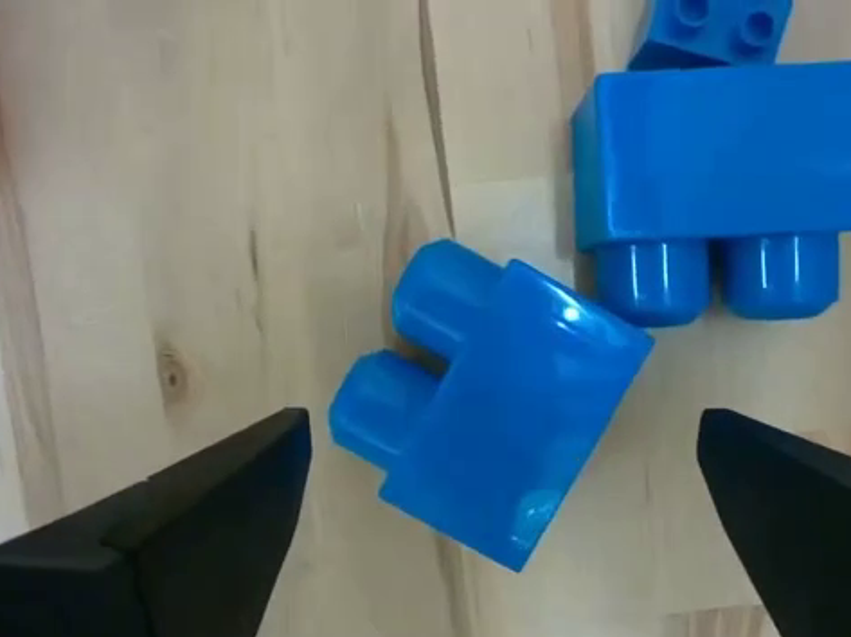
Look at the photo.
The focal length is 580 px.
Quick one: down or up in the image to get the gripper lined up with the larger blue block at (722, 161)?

Up.

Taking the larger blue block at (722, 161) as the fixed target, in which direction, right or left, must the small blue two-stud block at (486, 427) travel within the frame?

Right.

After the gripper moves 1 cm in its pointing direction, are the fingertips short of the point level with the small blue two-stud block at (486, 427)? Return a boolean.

True

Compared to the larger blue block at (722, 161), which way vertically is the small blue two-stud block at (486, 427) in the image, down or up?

Down.

